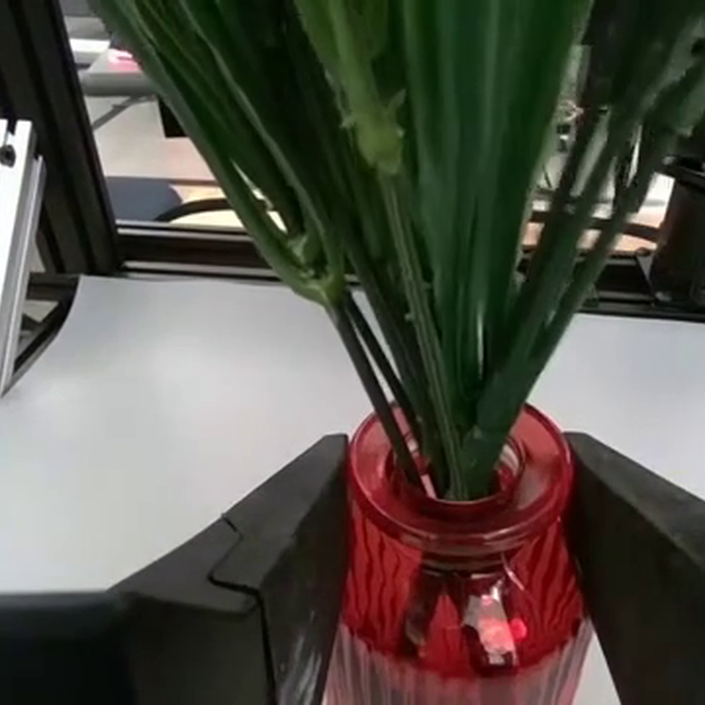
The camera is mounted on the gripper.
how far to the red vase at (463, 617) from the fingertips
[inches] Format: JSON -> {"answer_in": 1.0}
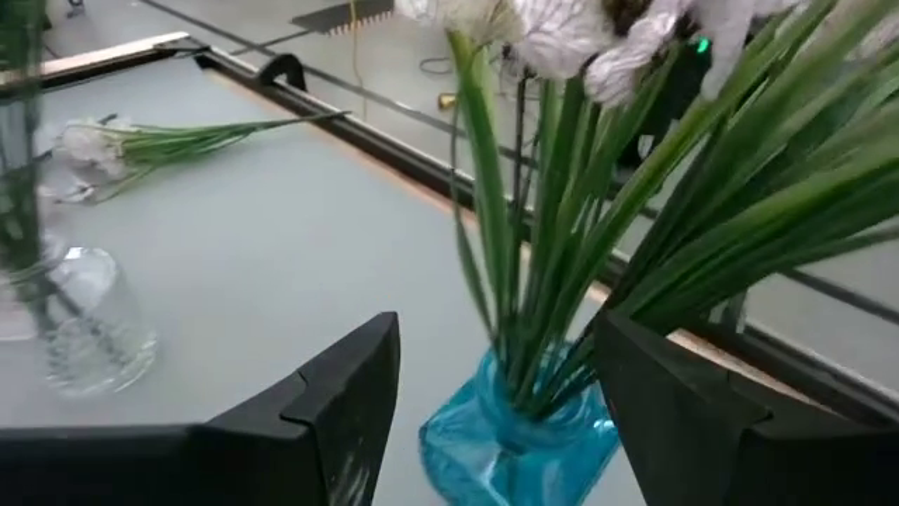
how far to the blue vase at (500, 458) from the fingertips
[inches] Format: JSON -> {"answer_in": 3.8}
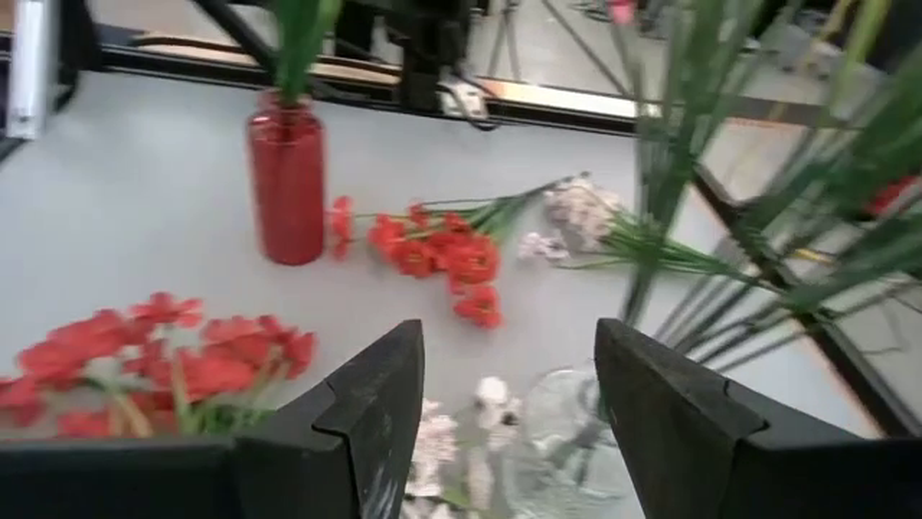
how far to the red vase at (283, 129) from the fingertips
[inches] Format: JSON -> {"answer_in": 10.5}
